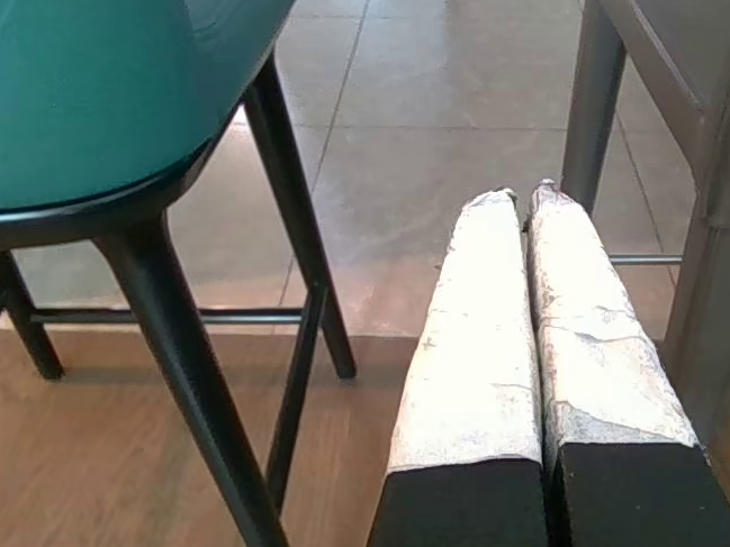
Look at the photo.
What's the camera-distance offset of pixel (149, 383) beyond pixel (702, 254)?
63.6 cm
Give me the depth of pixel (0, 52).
31.4 cm
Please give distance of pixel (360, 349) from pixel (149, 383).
28.6 cm
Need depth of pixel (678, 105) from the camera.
40.9 cm
